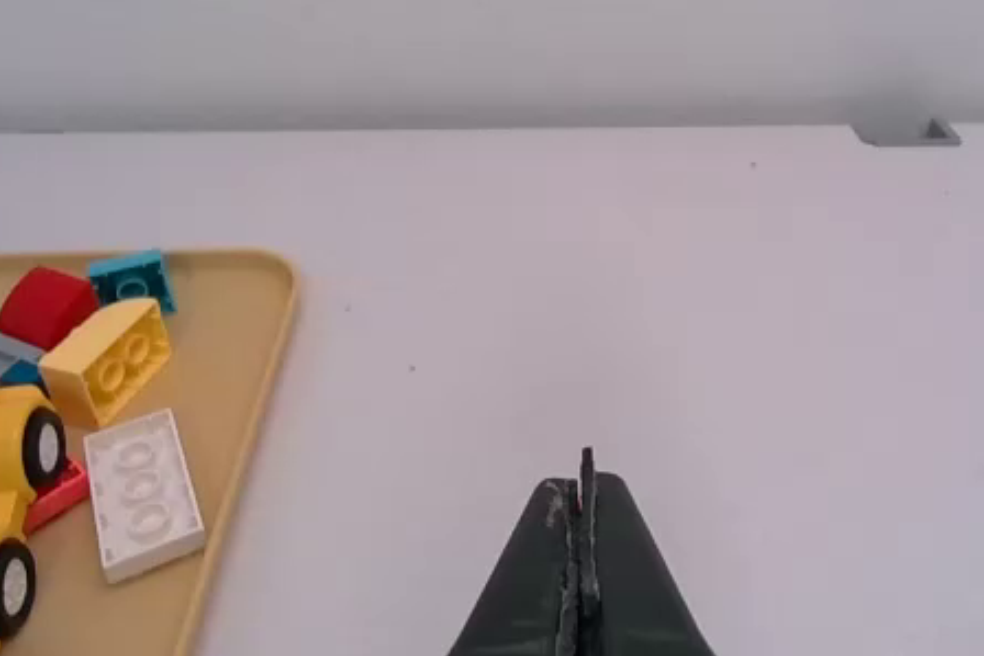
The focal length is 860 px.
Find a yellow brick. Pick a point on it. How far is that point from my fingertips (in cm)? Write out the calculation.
Where the fingertips would meet: at (570, 525), depth ≈ 9.5 cm
Yellow brick: at (110, 363), depth ≈ 34.1 cm
Ahead = object depth − fingertip depth = 34.1 − 9.5 = 24.6 cm
Right of the fingertips ≈ -18.3 cm
Down from the fingertips ≈ 2.5 cm
Total distance = √(ahead² + right² + down²) = √(24.6² + (-18.3)² + 2.5²) = 30.8 cm
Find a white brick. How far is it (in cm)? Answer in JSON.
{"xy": [143, 494], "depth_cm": 30.3}
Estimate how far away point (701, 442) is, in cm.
34.5
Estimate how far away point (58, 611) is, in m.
0.278
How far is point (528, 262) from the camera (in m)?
0.443
